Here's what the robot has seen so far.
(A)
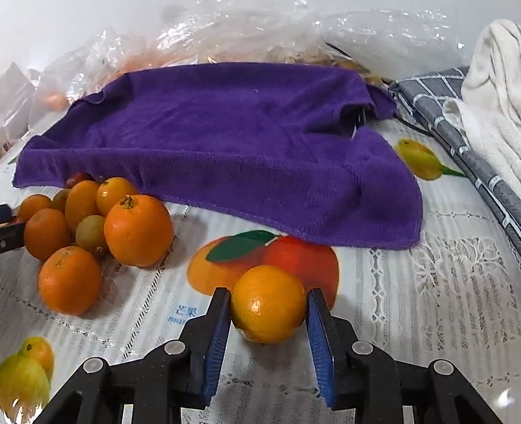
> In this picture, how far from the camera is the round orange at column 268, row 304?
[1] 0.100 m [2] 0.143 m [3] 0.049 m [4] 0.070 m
1
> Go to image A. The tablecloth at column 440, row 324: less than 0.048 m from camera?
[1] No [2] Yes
1
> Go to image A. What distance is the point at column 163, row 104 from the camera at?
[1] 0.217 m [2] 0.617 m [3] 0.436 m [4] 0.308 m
4
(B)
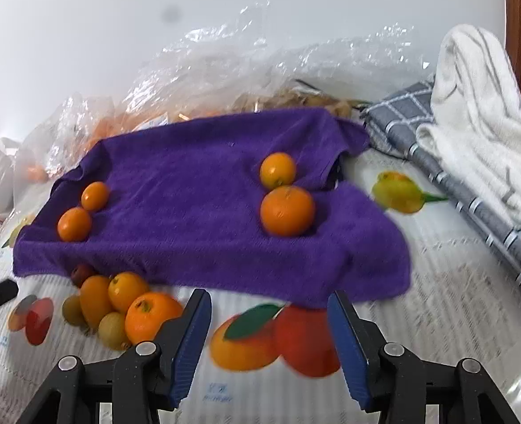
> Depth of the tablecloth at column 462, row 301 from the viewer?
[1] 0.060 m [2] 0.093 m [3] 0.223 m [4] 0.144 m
4
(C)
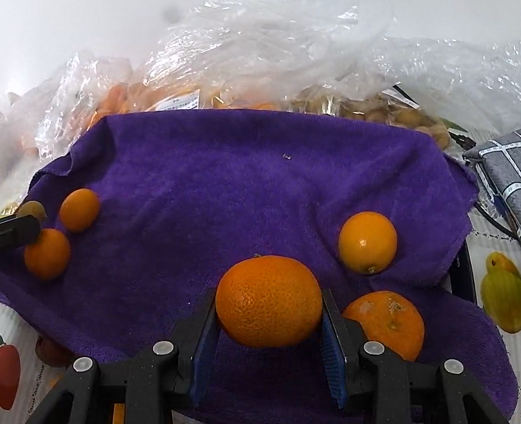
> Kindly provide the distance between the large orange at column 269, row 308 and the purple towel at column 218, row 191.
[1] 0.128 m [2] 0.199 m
1
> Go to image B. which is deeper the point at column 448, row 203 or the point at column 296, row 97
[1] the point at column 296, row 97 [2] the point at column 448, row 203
1
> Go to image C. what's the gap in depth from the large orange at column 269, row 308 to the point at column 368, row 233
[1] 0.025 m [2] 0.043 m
2
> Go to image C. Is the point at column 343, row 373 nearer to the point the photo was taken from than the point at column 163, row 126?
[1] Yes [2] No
1
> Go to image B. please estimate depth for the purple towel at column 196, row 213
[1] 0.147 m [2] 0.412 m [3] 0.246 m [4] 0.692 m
3
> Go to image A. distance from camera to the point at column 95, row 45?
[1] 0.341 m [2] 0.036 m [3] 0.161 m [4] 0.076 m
1
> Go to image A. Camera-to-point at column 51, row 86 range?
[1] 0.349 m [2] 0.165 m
1
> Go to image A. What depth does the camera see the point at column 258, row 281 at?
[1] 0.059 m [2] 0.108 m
2
